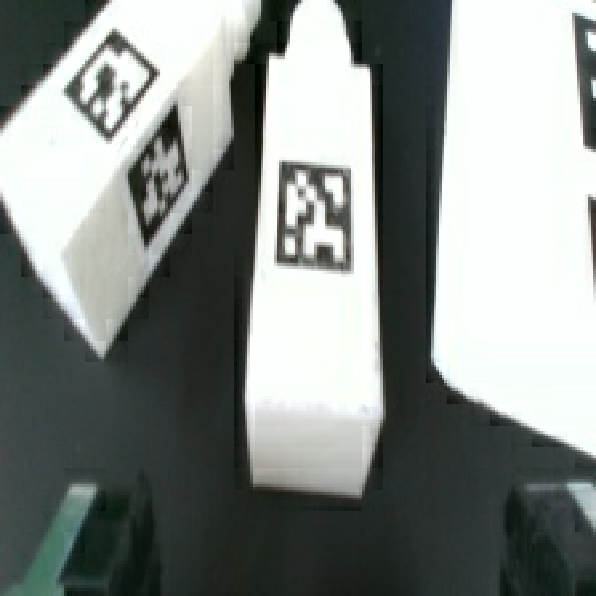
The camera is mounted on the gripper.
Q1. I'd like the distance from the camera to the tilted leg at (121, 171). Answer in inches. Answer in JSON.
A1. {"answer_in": 4.5}

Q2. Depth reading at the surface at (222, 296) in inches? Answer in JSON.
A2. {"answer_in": 5.4}

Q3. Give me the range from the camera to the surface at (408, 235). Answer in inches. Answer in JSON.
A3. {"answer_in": 5.8}

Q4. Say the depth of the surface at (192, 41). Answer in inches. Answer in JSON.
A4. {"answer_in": 5.1}

